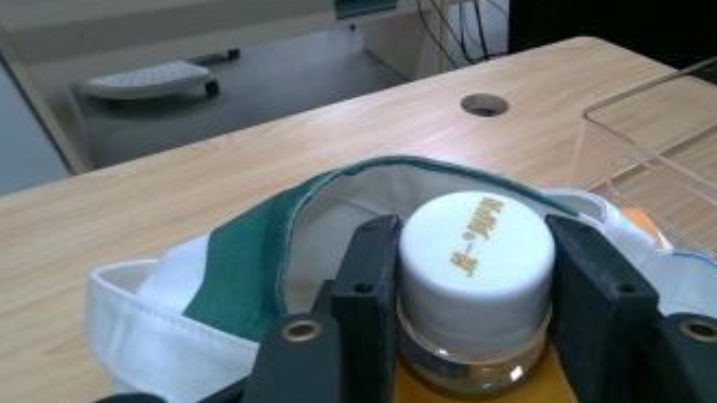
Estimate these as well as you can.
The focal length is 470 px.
Q1. From this photo, how wide is the white cap near (477,252), in inches?
A1. 1.0

Q2. Depth reading at the white cap near (477,252), in inches?
A2. 3.3

